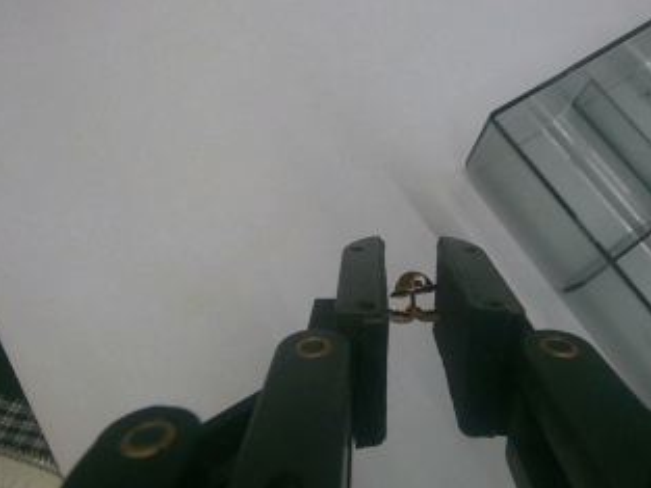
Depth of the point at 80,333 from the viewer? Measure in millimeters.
That's 163 mm.
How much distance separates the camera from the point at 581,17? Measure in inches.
It's about 8.3 in away.
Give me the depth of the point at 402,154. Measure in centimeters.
Maybe 18.7 cm.
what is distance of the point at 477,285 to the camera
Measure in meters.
Looks like 0.076 m.
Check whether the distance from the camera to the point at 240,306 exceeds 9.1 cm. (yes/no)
yes
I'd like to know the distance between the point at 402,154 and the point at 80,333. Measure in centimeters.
I'd say 13.7 cm.
